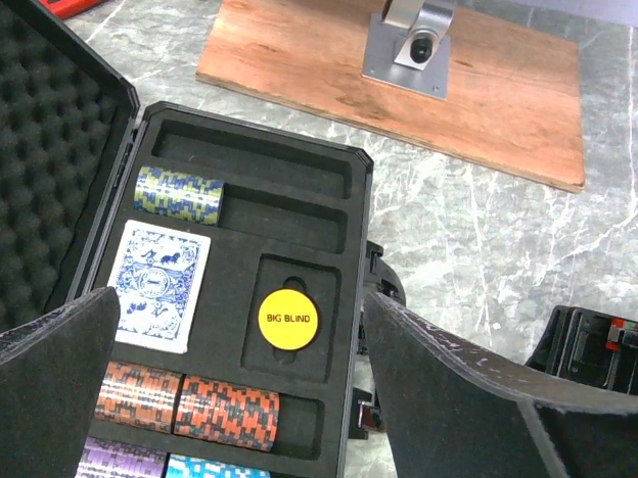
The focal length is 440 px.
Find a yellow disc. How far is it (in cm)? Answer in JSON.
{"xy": [286, 311], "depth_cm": 35.1}
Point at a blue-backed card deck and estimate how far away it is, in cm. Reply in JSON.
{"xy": [157, 271], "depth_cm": 32.8}
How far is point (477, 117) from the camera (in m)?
0.492
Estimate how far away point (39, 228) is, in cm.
32.1
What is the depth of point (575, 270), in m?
0.452
